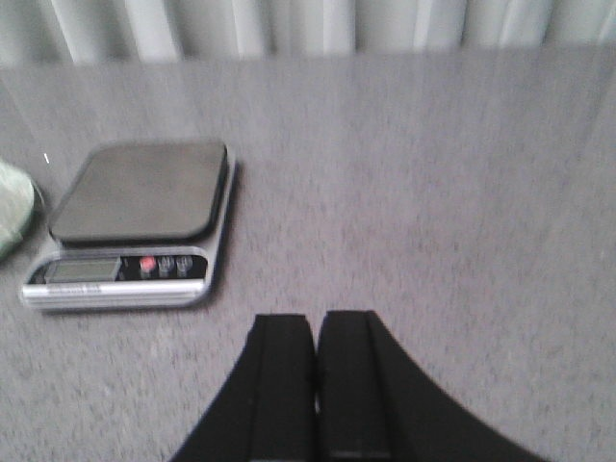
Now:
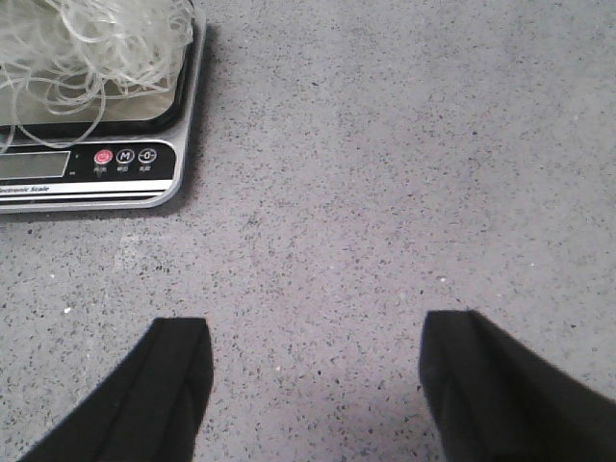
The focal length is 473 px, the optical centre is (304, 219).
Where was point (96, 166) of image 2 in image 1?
[141, 268]
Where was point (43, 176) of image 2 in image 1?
[97, 277]
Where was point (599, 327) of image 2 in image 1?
[570, 411]
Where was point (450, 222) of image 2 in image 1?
[438, 319]
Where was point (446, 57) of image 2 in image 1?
[430, 186]
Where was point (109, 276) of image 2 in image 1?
[145, 363]
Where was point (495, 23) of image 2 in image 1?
[470, 160]
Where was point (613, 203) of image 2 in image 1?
[577, 305]
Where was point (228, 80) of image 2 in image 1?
[251, 203]
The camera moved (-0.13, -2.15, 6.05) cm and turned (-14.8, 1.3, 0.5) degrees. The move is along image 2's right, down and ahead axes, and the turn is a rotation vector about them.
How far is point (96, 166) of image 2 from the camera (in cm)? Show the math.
In image 1: (141, 268)
Lens distortion: small
Without the rotation = (141, 268) rotated by (14.8, -1.3, -0.5) degrees = (128, 146)
Parallax in x = 128 − 96 = 32 px
Pixels from centre = 128 − 304 = -176 px
Depth = (focal length × move right − pixels from centre × move ahead) ÷ parallax = (473 × (-0.13) − (-176) × 6.05) ÷ 32 = (-61.49 − (-1064.8)) ÷ 32 = 1003.31 ÷ 32 = 31.4 cm
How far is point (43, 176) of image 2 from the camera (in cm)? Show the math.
In image 1: (97, 277)
Lens distortion: small
Without the rotation = (97, 277) rotated by (14.8, -1.3, -0.5) degrees = (84, 156)
Parallax in x = 84 − 43 = 41 px
Pixels from centre = 84 − 304 = -220 px
Depth = (focal length × move right − pixels from centre × move ahead) ÷ parallax = (473 × (-0.13) − (-220) × 6.05) ÷ 41 = (-61.49 − (-1331)) ÷ 41 = 1269.51 ÷ 41 = 31.0 cm
